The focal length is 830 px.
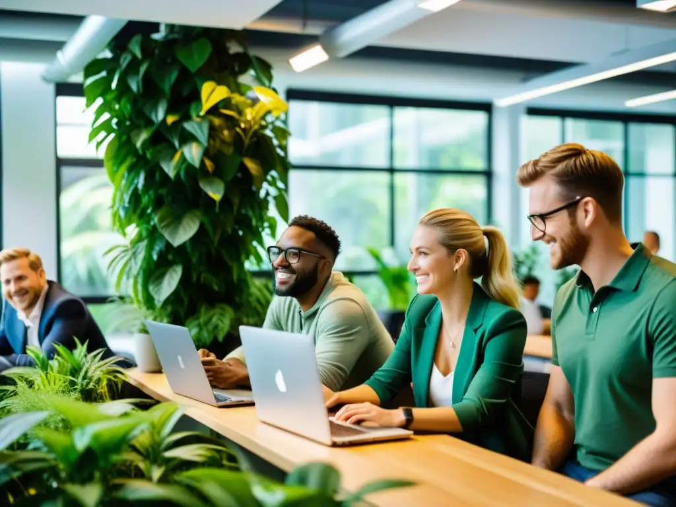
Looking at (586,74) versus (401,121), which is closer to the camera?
(586,74)

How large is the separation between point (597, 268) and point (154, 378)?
194 cm

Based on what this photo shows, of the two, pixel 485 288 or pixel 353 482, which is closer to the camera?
pixel 353 482

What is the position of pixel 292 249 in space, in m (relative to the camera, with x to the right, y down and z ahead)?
(-0.17, -0.02, 3.04)

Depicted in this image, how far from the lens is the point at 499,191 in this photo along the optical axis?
9.04 m

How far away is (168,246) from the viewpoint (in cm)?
421

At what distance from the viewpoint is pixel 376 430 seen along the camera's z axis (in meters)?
2.15

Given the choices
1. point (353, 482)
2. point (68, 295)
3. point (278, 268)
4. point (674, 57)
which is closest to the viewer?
point (353, 482)

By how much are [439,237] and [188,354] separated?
88cm

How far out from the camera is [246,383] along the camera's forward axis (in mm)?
2936

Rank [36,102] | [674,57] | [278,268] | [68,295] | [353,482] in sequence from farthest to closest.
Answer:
[36,102] → [674,57] → [68,295] → [278,268] → [353,482]

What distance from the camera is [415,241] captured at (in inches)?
101

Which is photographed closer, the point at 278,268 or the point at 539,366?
the point at 278,268

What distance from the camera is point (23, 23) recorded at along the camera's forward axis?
566 centimetres

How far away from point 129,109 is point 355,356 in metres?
2.01

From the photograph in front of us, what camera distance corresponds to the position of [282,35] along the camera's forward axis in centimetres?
648

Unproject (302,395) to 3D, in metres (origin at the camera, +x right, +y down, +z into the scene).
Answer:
(-0.09, 0.35, 2.06)

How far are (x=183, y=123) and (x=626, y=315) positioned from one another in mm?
2607

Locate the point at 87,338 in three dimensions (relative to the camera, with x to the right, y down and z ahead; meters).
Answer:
(-1.24, 0.42, 4.09)

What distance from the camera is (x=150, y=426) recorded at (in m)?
1.86

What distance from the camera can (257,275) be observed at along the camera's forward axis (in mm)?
7656

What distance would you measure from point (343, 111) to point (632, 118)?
3.61m

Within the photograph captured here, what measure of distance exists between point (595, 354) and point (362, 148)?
257 inches
